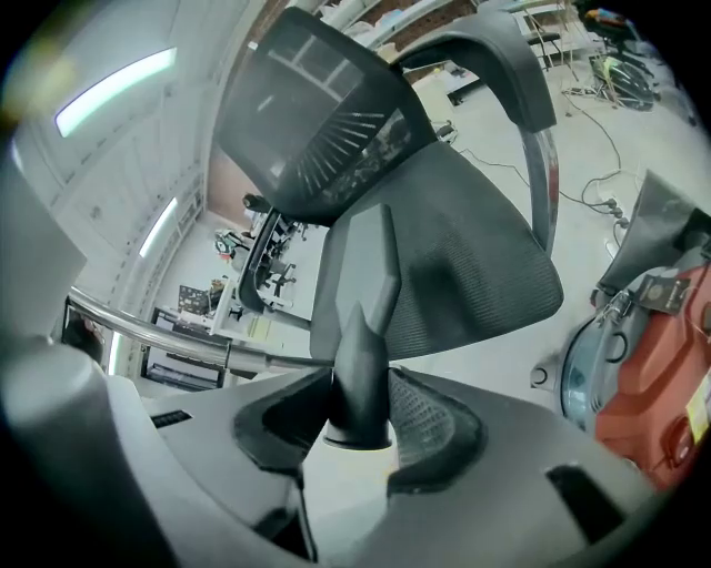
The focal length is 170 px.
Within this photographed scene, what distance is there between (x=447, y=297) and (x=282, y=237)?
4.42 metres

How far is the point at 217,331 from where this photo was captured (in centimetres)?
133.8

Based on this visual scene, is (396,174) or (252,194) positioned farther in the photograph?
(252,194)

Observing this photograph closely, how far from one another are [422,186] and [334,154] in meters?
0.25

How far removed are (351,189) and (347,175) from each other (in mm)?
50

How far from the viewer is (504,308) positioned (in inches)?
6.05

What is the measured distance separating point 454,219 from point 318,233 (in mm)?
2482

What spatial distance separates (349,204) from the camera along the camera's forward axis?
52.6 centimetres

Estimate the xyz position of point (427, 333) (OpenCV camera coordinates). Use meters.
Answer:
(0.092, 0.061, 0.216)

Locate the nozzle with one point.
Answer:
(361, 338)

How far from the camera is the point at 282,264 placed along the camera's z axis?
9.734 feet

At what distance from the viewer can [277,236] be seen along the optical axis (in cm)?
385.1

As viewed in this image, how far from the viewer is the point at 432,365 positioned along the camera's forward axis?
2.317 ft

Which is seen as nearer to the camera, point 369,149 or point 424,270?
point 424,270

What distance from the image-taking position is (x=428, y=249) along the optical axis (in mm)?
255

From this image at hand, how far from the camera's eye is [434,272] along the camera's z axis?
0.23 metres

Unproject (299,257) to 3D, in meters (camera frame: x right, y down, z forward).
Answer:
(-1.000, -0.505, 2.693)

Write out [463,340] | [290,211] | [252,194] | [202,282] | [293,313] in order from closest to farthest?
[463,340], [290,211], [293,313], [252,194], [202,282]
